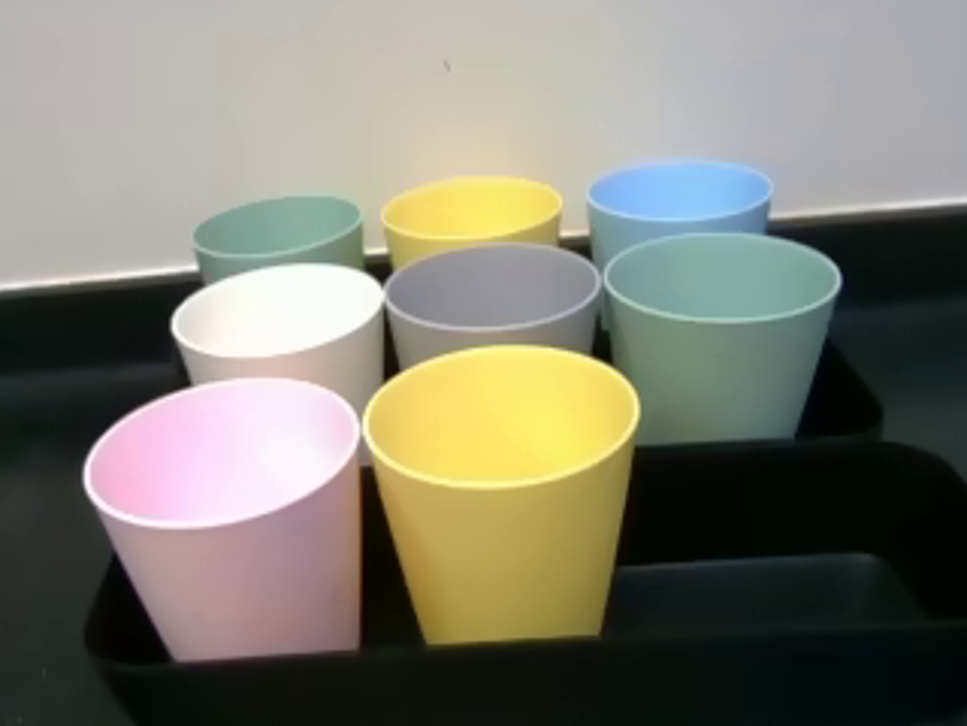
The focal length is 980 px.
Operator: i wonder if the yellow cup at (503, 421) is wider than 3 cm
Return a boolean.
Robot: True
